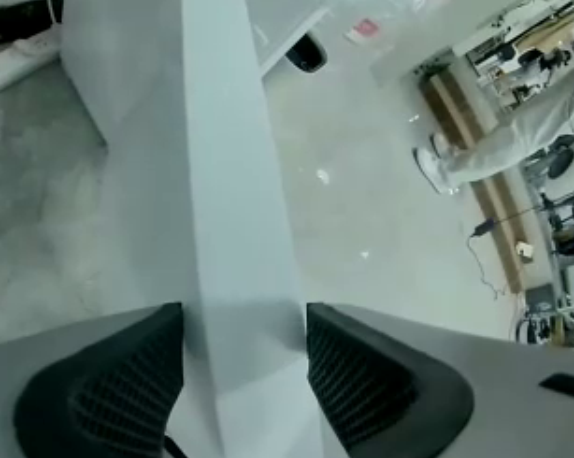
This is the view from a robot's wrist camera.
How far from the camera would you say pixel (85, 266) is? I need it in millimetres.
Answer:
~379 mm
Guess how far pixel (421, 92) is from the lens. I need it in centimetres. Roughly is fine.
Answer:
~167 cm
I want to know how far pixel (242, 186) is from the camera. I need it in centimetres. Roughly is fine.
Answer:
~12 cm
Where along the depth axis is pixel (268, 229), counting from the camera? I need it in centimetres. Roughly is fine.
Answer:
~12 cm
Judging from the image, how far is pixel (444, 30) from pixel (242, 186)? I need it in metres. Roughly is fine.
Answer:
~1.35 m
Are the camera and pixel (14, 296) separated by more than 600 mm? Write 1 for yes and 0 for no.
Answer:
0
